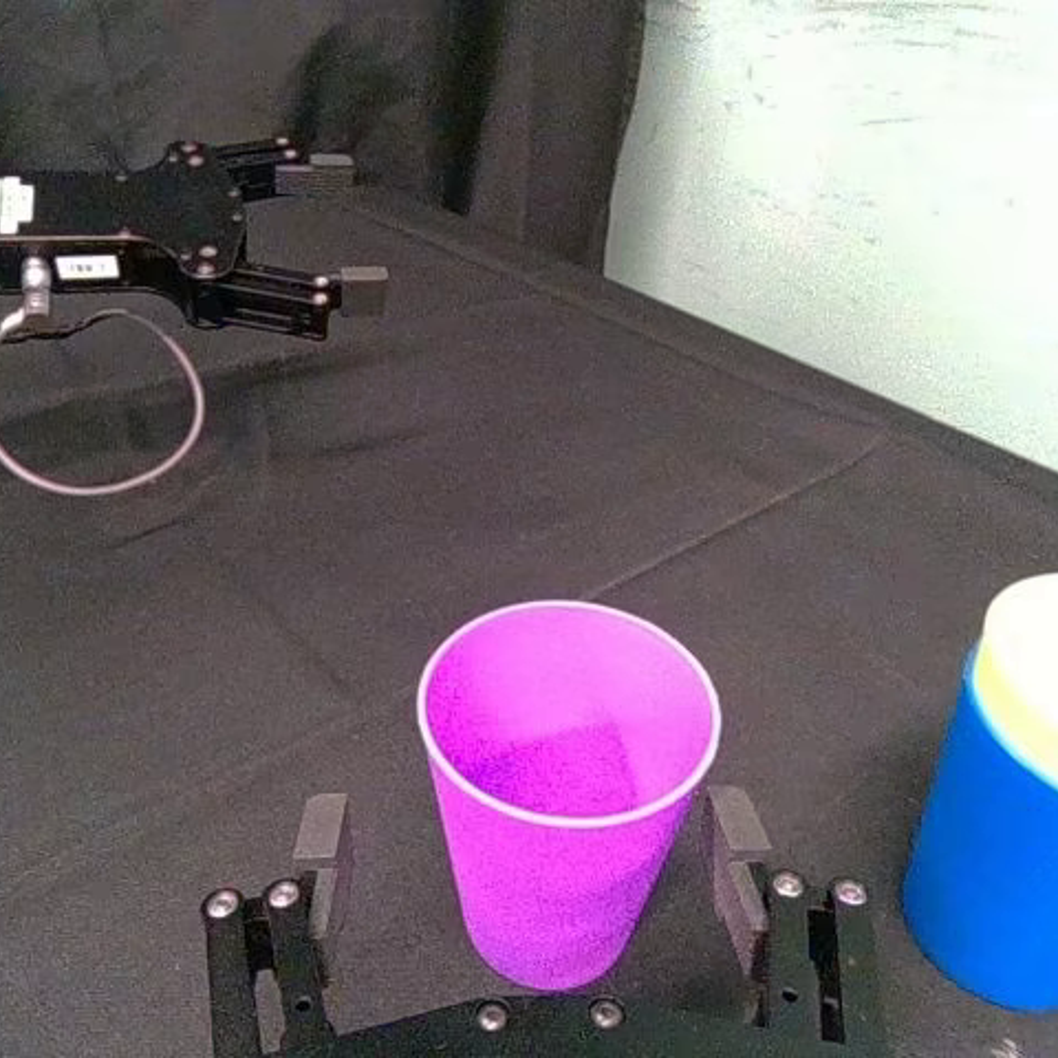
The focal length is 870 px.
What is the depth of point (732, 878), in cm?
15.8
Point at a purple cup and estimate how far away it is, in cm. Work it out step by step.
Position in the image: (567, 715)
Opposite edges: (467, 932), (617, 610)
Apparent span = sqrt((617 - 467)^2 + (932 - 610)^2) = 355 px
Actual span ≈ 9.0 cm
Depth = focal length * actual span / apparent span = 870 * 9.0 / 355 = 22.1 cm
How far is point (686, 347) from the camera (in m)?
0.525
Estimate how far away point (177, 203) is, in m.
0.331
